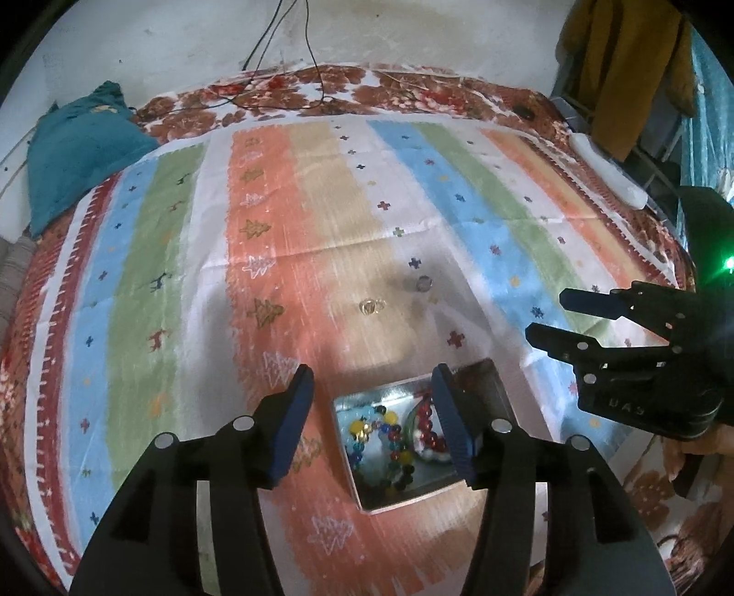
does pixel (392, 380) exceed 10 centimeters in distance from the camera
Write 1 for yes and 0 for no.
1
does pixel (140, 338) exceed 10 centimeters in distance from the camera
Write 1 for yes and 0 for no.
1
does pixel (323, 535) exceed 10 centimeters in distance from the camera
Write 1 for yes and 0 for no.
1
